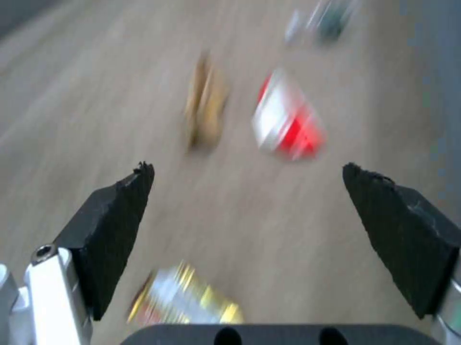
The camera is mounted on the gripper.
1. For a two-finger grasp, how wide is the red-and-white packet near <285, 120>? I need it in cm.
about 13.9 cm
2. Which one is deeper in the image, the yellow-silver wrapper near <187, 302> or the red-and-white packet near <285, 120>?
the red-and-white packet
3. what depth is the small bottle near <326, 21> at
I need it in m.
about 0.599 m
